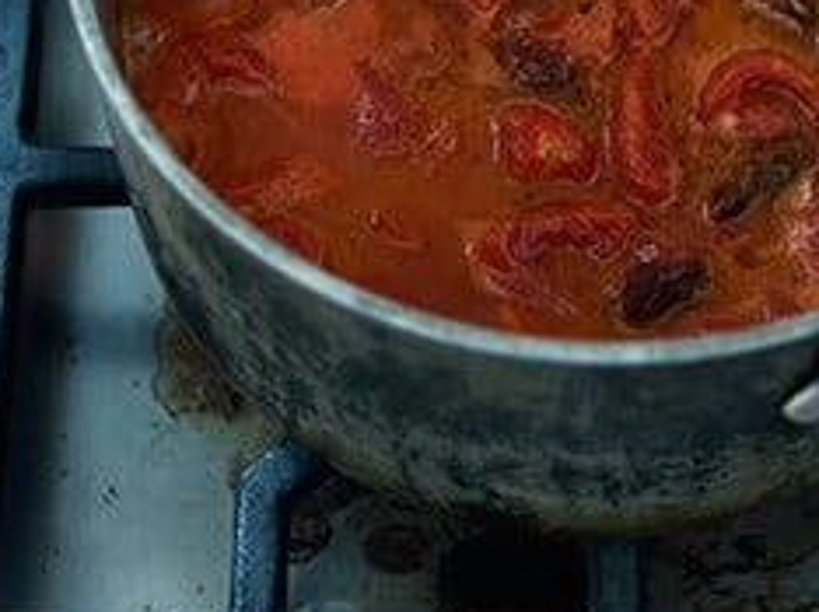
Q1. How big is the chopped tomato piece located at [540, 243] along its longest side, in cm? Round it. Digits only.
A1. 4

Q2. What's the depth of the chopped tomato piece located at [540, 243] in this frame, in cm? Round it. Digits only.
A2. 98

